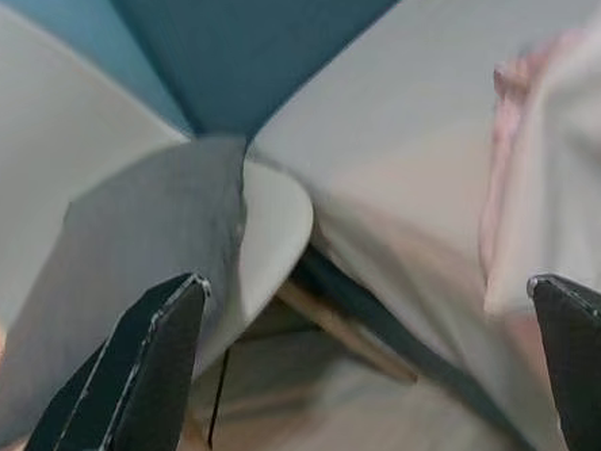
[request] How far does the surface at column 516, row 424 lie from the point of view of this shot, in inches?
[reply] 21.6 in.
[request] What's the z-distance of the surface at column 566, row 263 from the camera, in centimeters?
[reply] 23.2 cm.
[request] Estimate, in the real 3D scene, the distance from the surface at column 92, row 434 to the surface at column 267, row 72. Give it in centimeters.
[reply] 85.4 cm.
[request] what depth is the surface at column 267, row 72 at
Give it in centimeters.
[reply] 88.0 cm.
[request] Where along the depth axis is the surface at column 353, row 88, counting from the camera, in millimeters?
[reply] 815 mm.
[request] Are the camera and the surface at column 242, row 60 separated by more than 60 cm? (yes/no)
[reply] Yes.
